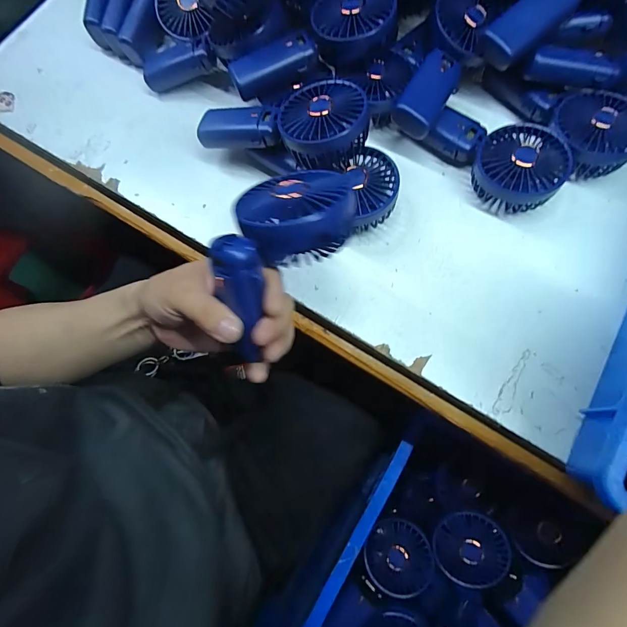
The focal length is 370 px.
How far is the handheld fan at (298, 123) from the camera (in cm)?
38.0
